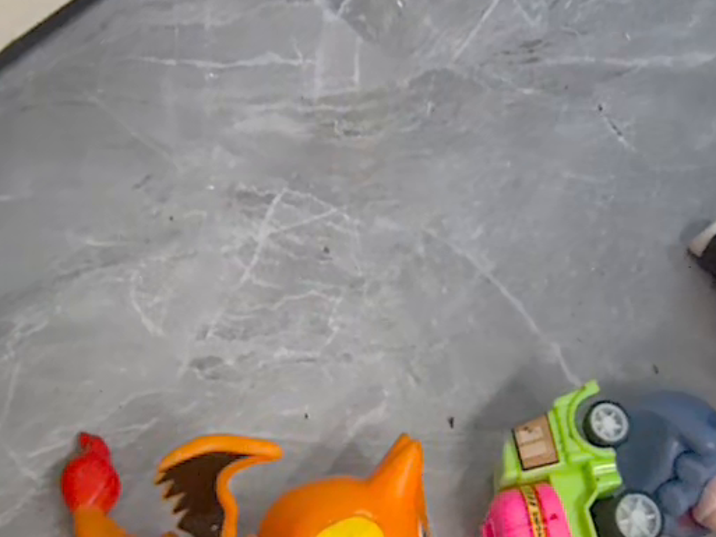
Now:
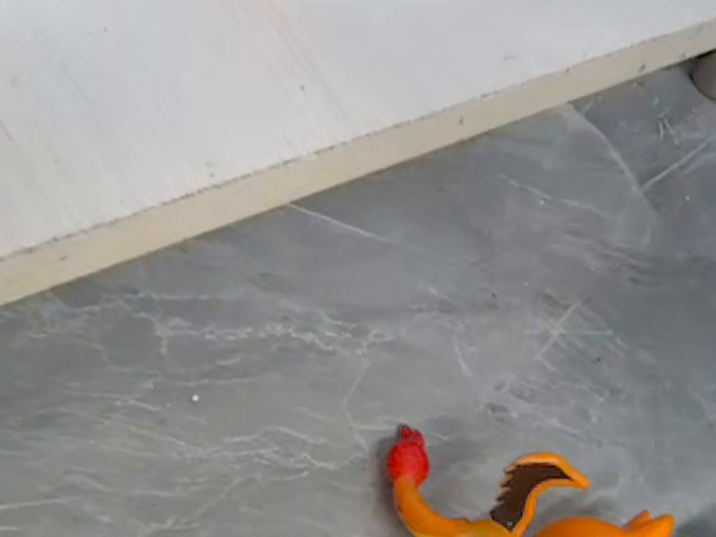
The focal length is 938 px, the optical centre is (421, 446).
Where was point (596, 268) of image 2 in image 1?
[299, 134]
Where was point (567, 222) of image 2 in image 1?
[248, 89]
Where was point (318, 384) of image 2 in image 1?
out of view
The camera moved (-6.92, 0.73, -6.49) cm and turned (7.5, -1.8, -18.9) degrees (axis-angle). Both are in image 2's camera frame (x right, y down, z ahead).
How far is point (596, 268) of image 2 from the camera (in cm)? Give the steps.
In image 1: (299, 134)
Lens distortion: small, but non-square pixels can throw off triangulation
Depth by eye: about 35.0 cm
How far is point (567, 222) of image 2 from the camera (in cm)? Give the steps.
In image 1: (248, 89)
Lens distortion: small, but non-square pixels can throw off triangulation
Depth by eye: about 35.6 cm
